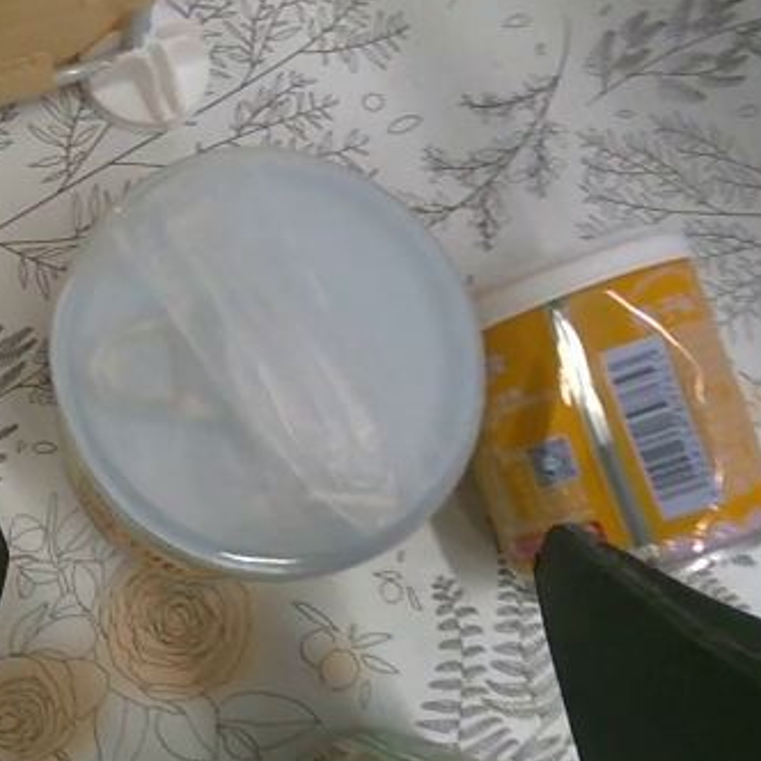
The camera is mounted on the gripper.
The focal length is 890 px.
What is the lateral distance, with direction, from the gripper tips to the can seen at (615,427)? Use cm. Something like 7.6 cm to the right.
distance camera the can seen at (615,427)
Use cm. That's 19.3 cm.
